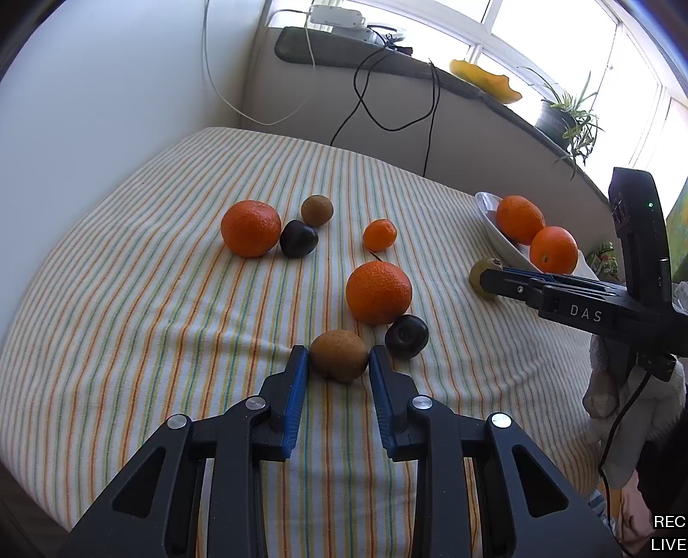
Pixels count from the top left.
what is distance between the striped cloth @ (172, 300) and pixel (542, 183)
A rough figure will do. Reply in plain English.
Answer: 78 centimetres or so.
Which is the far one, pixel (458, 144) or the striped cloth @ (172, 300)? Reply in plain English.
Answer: Probably pixel (458, 144).
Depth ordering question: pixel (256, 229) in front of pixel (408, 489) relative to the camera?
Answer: no
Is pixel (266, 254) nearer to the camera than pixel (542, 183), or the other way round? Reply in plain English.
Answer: Closer: pixel (266, 254)
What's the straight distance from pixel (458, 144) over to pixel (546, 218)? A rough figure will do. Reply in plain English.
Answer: My estimate is 37 centimetres.
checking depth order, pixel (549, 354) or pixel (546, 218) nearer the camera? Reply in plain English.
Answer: Pretty sure it's pixel (549, 354).
